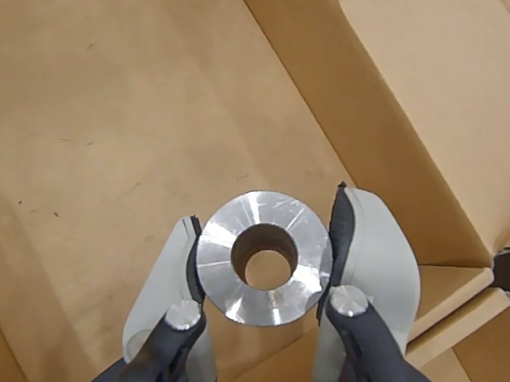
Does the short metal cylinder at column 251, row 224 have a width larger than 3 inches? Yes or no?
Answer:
No
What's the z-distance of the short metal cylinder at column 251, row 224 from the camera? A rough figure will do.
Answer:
4 inches
